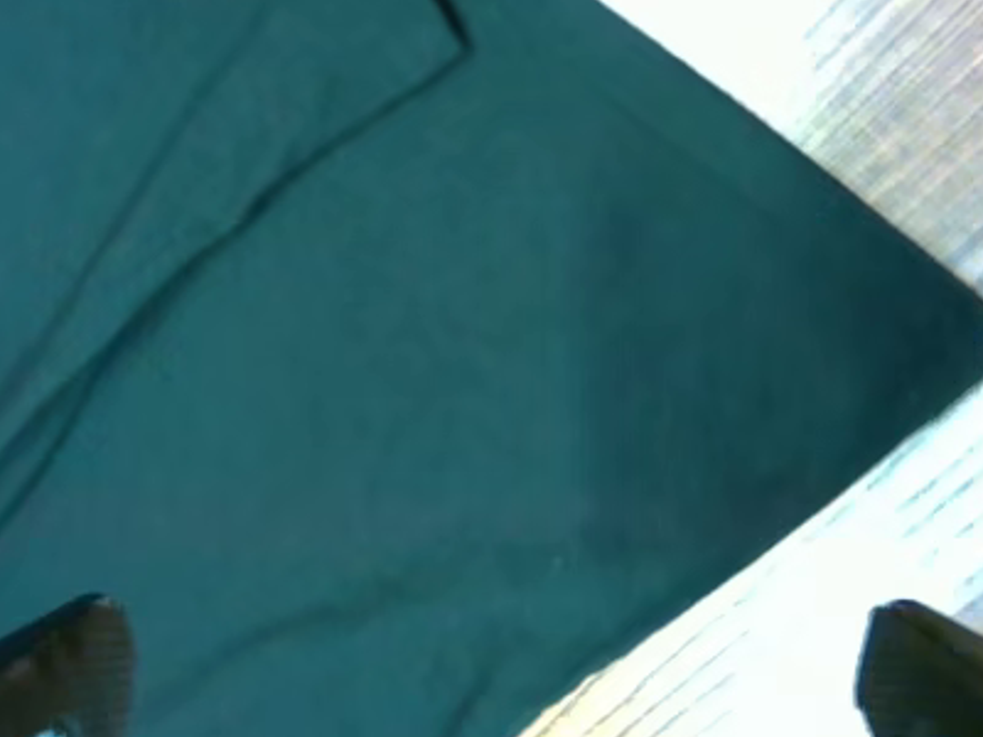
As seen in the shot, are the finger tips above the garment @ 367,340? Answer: No.
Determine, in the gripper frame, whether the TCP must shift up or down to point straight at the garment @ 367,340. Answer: The gripper should go down.
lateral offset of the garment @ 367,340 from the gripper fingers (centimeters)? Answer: My estimate is 4.5 cm left.
